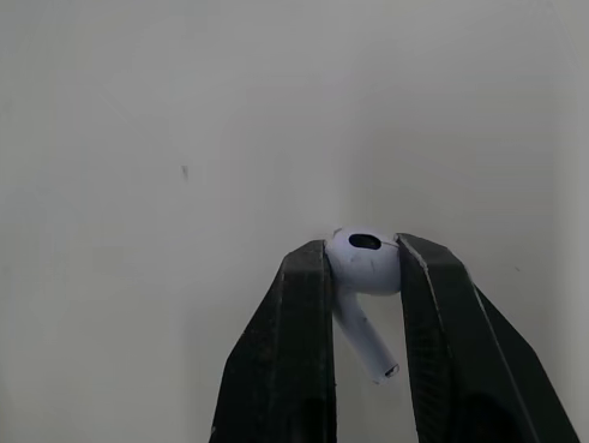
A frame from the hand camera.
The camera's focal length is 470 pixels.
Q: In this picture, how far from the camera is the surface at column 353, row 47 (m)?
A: 0.11 m.
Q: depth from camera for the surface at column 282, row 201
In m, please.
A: 0.11 m.
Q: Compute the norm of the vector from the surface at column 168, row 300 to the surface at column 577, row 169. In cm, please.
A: 10 cm.
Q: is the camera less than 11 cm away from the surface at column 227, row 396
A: Yes.
